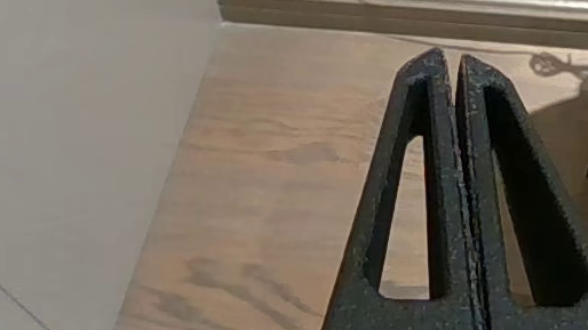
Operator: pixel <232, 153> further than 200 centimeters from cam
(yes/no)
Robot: no
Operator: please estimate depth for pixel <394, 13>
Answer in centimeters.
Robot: 97.2
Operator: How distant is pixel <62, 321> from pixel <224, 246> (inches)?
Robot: 7.8
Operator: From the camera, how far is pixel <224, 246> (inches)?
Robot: 34.8
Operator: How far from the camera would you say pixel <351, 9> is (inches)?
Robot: 38.7
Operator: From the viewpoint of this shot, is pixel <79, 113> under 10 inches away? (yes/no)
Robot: no
